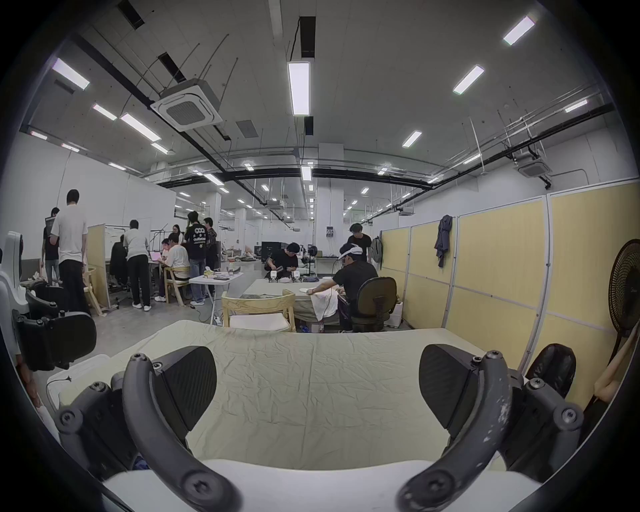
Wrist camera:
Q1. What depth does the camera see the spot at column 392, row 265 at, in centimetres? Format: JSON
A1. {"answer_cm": 301}

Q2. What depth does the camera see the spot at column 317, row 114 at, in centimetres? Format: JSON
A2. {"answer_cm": 488}

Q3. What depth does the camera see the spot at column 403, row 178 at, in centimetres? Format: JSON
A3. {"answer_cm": 624}

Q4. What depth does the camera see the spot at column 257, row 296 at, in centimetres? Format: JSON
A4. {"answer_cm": 207}

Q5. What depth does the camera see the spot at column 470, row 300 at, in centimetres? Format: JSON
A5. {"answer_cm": 125}

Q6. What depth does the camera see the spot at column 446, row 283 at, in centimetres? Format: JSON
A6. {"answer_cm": 164}

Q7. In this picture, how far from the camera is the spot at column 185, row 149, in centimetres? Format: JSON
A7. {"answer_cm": 535}

